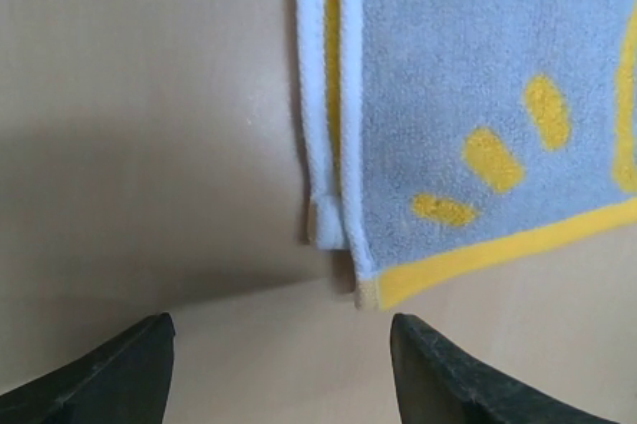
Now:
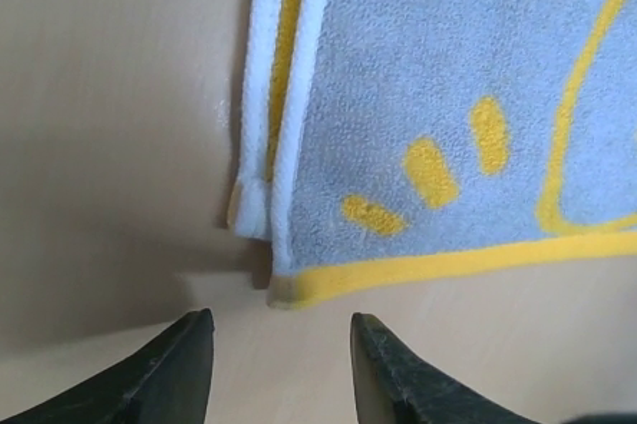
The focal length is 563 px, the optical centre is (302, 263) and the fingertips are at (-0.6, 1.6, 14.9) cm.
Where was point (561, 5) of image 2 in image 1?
out of view
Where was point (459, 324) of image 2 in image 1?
[556, 295]
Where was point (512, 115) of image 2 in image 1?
[567, 87]
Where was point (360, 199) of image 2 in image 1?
[428, 197]
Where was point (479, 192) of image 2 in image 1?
[546, 169]
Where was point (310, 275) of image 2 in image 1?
[392, 274]
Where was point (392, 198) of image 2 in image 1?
[458, 190]
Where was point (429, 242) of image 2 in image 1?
[504, 225]
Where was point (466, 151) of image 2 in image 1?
[525, 131]
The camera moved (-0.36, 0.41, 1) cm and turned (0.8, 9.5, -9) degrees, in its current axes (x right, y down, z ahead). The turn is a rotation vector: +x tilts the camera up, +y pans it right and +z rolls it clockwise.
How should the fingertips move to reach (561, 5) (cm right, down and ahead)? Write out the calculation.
In image 1: out of view, so can't triangulate
Depth ≈ 13.3 cm
Right of the camera = (x - centre x) · depth / focal length = (561 - 302) · 13.3 / 563 = 6.1 cm
Down from the camera = (y - centre y) · depth / focal length = (5 - 263) · 13.3 / 563 = -6.1 cm
From the fingertips = (right, down, depth) - fingertips = (6.1, -6.1, 13.3) - (-0.6, 1.6, 14.9) = (6.7, -7.7, -1.6) cm
Is that point where the fingertips would close? no
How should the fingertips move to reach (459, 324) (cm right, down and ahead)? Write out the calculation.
In image 1: (556, 295)
Lens distortion: small
With the camera's turn undone = (556, 295) rotated by (-0.8, -9.5, 9) degrees = (443, 331)
Disparity in x = 443 - 459 = -16 px
Pixels from centre = 443 - 302 = 141 px
Depth = (focal length · move right - pixels from centre · move ahead) / disparity = (563 · (-0.36) - 141 · 1) / (-16) = (-202.68 - 141) / (-16) = -343.68 / (-16) = 21.5 cm
Right of the camera = (x - centre x) · depth / focal length = (459 - 302) · 21.5 / 563 = 6.0 cm
Down from the camera = (y - centre y) · depth / focal length = (324 - 263) · 21.5 / 563 = 2.3 cm
From the fingertips = (right, down, depth) - fingertips = (6.0, 2.3, 21.5) - (-0.6, 1.6, 14.9) = (6.6, 0.7, 6.6) cm
Is that point where the fingertips would close? no
